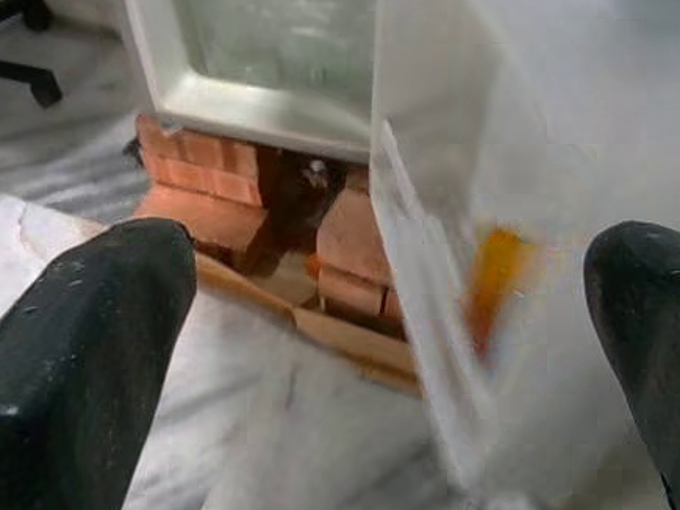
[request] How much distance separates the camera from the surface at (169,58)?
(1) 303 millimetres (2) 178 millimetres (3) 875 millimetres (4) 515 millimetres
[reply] 3
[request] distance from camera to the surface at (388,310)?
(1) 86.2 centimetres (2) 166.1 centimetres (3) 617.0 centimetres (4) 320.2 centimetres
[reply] 1
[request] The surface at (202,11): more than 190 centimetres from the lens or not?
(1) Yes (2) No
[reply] 2
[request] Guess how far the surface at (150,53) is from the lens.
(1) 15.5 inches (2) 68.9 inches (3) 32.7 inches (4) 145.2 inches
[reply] 3
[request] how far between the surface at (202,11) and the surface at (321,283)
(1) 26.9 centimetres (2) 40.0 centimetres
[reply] 2
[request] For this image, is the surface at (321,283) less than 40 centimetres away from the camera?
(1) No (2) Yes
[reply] 1
